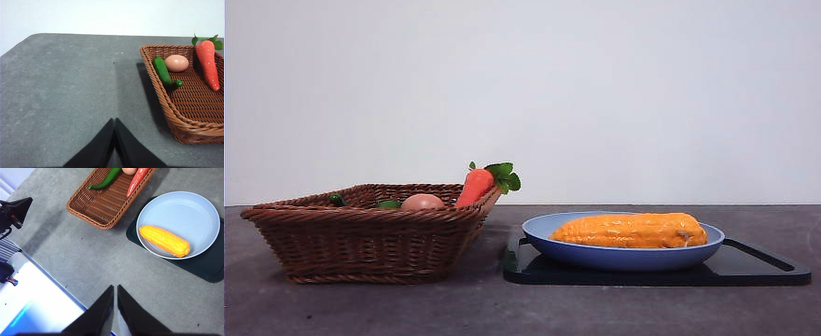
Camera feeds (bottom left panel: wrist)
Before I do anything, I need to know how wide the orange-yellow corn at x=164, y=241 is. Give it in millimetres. 47 mm
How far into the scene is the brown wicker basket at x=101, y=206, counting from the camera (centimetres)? 53.8 cm
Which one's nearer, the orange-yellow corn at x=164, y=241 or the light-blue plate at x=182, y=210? The orange-yellow corn
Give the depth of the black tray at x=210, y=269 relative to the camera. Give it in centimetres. 36.5 cm
